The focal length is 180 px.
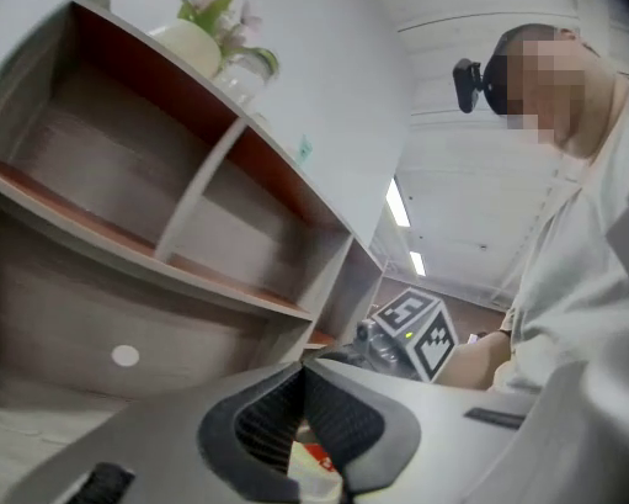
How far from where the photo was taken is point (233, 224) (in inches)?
13.85

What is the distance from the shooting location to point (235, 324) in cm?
38.1

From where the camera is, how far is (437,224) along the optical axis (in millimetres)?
2785

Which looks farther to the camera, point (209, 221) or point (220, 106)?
point (209, 221)

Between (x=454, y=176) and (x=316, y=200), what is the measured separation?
2.400 metres

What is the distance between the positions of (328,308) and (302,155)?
0.468 metres

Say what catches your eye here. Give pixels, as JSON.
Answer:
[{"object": "pale scrap", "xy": [315, 476]}]

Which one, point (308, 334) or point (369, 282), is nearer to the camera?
point (308, 334)

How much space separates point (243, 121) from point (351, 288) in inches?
21.80

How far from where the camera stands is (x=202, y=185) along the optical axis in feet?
0.629

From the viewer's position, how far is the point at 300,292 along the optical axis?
0.424 metres

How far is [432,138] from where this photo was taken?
1.643 meters

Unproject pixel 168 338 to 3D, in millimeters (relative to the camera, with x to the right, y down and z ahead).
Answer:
(-281, 164, 269)

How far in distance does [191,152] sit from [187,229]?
5.40 inches

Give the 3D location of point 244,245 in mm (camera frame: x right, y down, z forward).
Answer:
(-148, -15, 376)

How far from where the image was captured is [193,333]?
31.0 cm

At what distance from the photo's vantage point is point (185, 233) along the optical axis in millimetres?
282

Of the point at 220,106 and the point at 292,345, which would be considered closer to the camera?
the point at 220,106
